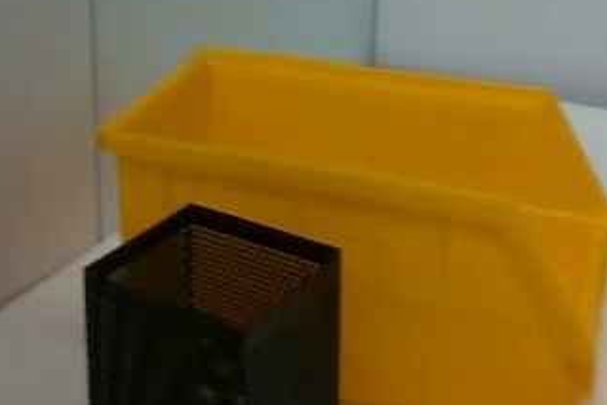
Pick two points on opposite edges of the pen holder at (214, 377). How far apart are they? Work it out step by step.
Physical size: about 9.7 cm
Opposite edges: (86, 347), (339, 347)
Apparent size = 339 - 86 = 253 px
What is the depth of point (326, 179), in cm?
48.8
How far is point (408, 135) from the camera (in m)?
0.60
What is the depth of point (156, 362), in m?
0.41
